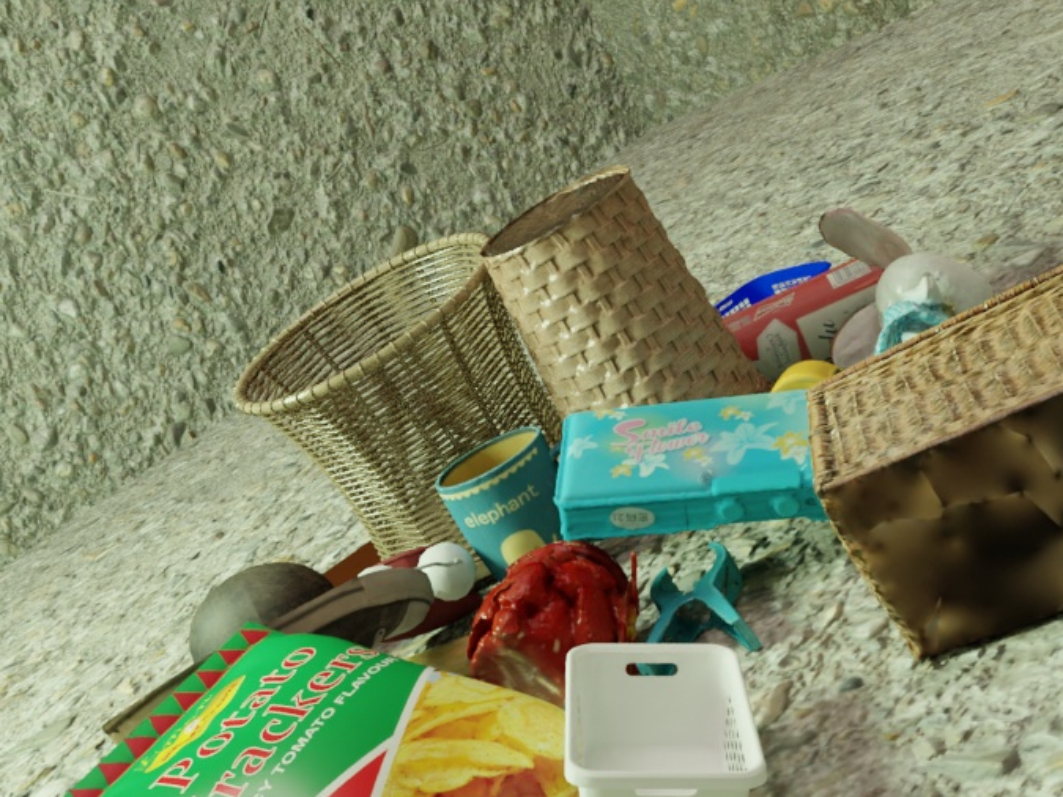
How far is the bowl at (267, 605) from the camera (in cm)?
109.7
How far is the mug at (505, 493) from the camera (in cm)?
99.2
